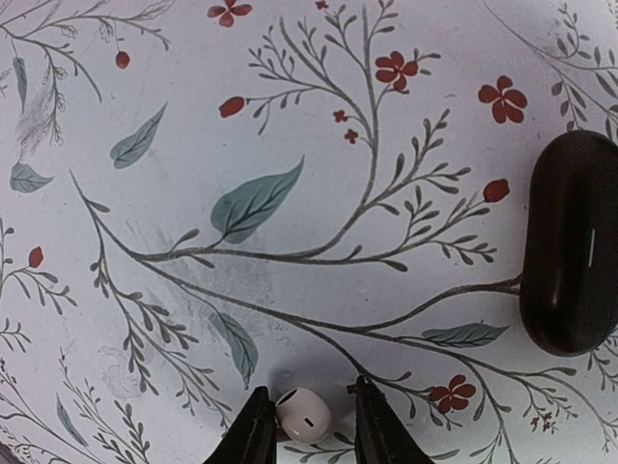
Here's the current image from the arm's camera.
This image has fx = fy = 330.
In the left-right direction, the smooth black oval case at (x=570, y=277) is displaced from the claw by 0.07 m to the right.
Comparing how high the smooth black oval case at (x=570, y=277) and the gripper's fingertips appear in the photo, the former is higher.
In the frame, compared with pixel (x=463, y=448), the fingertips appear higher.
